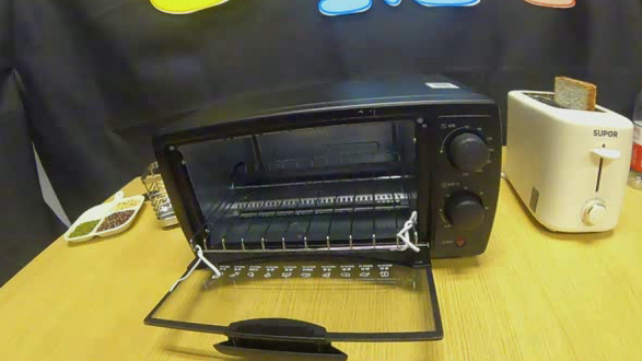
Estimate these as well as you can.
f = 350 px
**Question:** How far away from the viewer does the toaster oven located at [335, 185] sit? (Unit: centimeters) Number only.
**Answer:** 49

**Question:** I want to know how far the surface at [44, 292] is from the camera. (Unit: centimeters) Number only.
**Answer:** 38

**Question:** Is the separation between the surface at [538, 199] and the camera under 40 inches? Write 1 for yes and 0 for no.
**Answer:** 1

